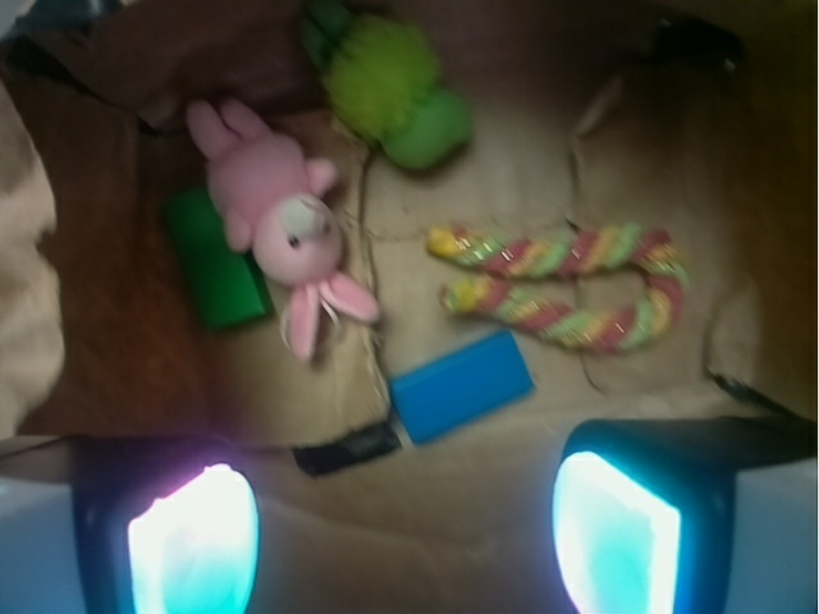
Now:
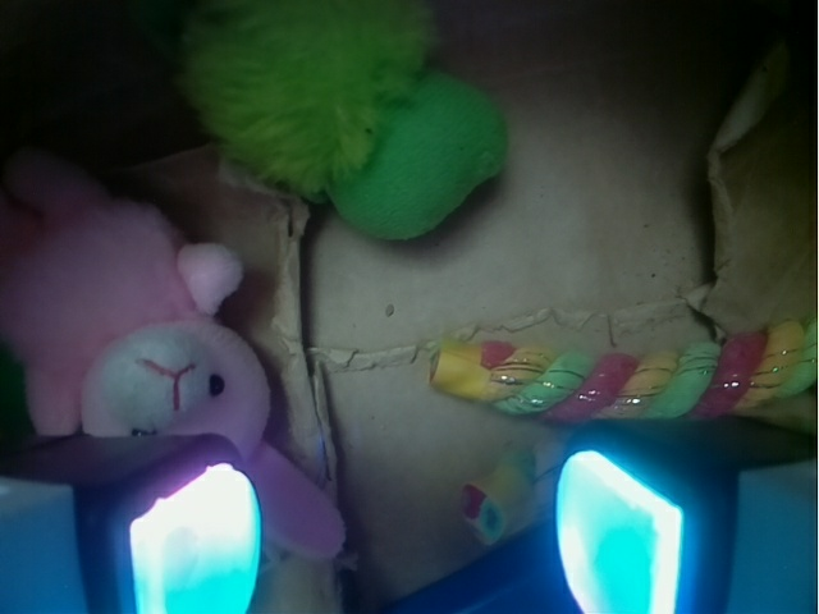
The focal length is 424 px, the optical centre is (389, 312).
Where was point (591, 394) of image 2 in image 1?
[509, 256]
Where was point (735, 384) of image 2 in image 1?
[581, 255]
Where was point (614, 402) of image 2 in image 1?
[520, 261]
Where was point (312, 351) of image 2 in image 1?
[363, 227]
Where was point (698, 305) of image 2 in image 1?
[573, 217]
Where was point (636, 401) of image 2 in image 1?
[531, 260]
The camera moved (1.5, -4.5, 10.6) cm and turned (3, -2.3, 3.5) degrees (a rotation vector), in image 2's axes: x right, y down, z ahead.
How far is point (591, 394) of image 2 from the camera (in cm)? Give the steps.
Same point in image 1: (509, 256)
Lens distortion: small
With the camera's turn undone = (509, 256) rotated by (-3, 2.3, -3.5) degrees = (524, 270)
Parallax in y = 270 − 394 = -124 px
Pixels from centre = 270 − 312 = -42 px
Depth = (focal length × move down − pixels from centre × move ahead) / parallax = (424 × (-4.5) − (-42) × 10.6) / (-124) = (-1908 − (-445.2)) / (-124) = -1462.8 / (-124) = 11.8 cm
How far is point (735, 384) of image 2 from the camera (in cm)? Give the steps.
Same point in image 1: (581, 255)
Lens distortion: too large to triangulate
Depth ≈ 10.8 cm
